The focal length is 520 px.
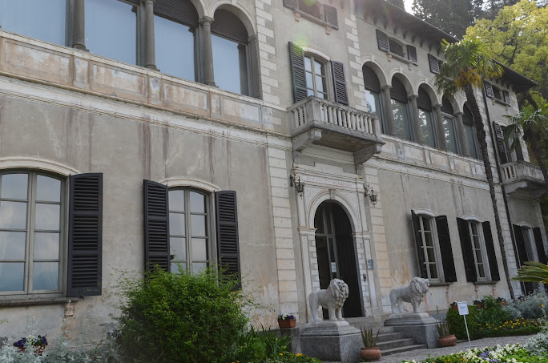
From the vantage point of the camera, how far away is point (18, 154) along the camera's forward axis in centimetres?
878

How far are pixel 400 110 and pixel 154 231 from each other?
11.0 metres

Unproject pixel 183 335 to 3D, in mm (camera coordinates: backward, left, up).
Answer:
(-7449, 1307, -2209)

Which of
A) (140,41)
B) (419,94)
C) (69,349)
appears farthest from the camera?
(419,94)

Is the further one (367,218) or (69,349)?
(367,218)

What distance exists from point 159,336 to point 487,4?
3636cm

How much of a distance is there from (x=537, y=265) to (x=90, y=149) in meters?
9.58

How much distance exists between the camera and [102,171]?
967cm

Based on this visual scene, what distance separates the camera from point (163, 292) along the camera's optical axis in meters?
7.68

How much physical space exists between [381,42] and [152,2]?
28.4ft

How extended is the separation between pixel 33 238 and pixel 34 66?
3.15 m

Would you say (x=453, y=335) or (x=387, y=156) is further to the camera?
(x=387, y=156)

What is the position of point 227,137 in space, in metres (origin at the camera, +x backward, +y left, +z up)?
(-11.88, 1.06, 1.01)

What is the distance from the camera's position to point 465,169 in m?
19.1

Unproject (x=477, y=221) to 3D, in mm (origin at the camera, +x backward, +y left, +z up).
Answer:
(-18553, -7211, -1417)

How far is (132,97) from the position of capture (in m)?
10.6

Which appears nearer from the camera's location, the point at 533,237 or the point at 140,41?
the point at 140,41

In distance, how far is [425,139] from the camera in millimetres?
18579

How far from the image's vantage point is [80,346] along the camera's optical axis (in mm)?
8130

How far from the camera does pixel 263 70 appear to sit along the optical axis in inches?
522

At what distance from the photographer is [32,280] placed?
8574 mm

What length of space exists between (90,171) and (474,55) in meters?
13.3

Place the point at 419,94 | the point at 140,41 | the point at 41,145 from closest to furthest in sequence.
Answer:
the point at 41,145 < the point at 140,41 < the point at 419,94
